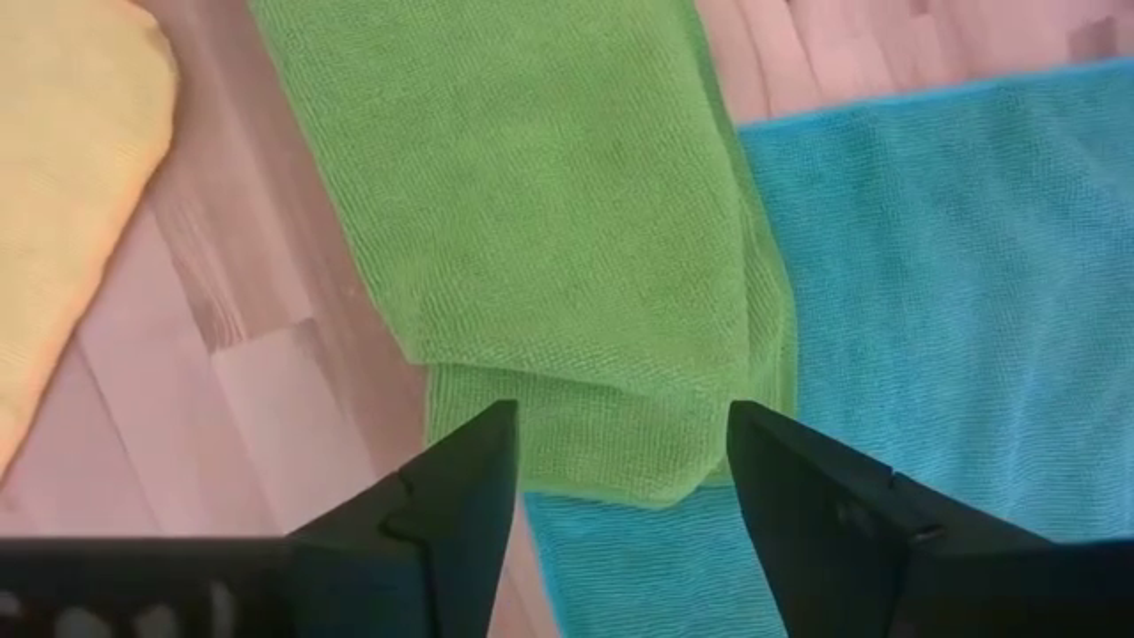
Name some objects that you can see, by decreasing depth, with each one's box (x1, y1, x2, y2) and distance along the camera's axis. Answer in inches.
- blue cloth: [526, 60, 1134, 638]; 8.8 in
- yellow cloth: [0, 0, 175, 470]; 8.2 in
- green cloth: [252, 0, 796, 507]; 7.5 in

